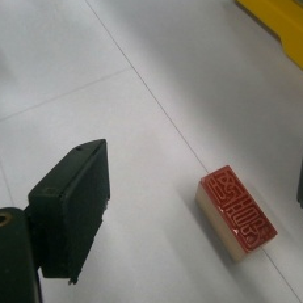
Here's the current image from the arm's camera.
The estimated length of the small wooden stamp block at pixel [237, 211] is 3.4 centimetres.
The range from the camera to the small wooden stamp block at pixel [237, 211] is 11.5 centimetres.
